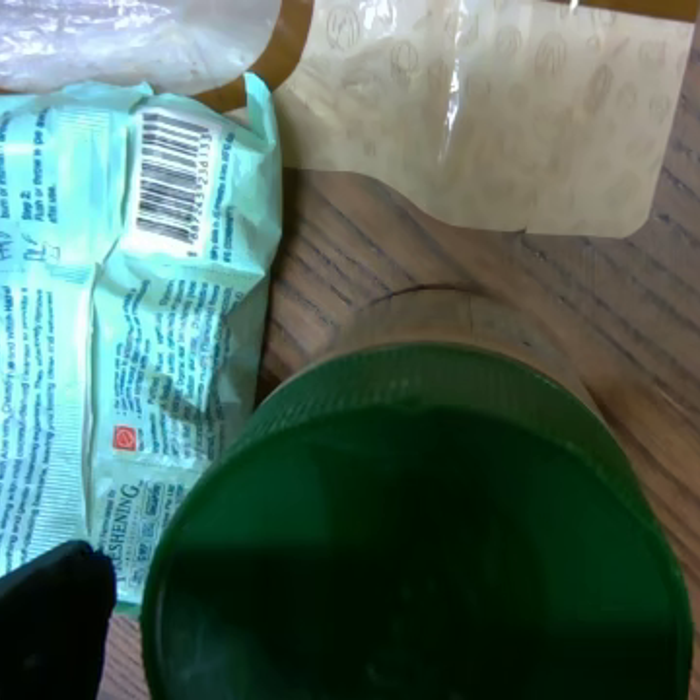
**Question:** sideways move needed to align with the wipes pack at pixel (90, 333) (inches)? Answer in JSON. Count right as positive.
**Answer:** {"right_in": -3}

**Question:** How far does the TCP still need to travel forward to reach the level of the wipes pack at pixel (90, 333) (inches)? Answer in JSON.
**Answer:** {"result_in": 2}

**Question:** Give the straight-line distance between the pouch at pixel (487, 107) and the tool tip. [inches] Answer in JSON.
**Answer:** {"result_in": 3}

